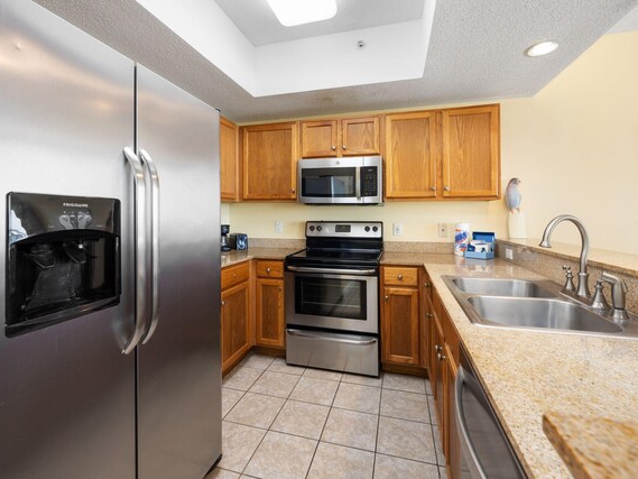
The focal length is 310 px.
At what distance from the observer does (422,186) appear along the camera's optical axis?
102 inches

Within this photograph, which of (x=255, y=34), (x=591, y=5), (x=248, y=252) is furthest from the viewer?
(x=248, y=252)

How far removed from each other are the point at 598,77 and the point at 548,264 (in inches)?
73.7

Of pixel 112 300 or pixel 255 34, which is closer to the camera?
pixel 112 300

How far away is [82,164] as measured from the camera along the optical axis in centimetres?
84

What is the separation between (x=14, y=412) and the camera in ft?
2.31

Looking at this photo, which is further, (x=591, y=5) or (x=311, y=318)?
(x=311, y=318)

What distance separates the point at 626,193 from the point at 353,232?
218 cm

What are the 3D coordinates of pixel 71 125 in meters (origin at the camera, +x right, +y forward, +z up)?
(-0.66, 0.81, 0.30)

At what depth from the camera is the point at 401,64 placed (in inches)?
87.5

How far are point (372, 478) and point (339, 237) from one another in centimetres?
187

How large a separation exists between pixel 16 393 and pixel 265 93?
2415mm

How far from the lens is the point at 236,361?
95.0 inches

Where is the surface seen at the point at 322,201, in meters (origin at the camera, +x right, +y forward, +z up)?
(0.03, 2.70, 0.33)

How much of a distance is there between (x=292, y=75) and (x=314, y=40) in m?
0.32

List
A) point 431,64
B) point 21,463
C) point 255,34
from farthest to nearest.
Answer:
point 255,34 > point 431,64 > point 21,463

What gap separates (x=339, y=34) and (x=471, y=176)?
152 cm

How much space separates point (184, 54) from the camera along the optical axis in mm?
1893

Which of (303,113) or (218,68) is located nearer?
(218,68)

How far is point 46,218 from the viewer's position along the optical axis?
0.75 m

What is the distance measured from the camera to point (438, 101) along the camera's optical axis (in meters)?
2.65

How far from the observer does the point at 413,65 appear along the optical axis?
220 centimetres

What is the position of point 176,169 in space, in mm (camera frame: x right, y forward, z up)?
(-546, 1176, 266)
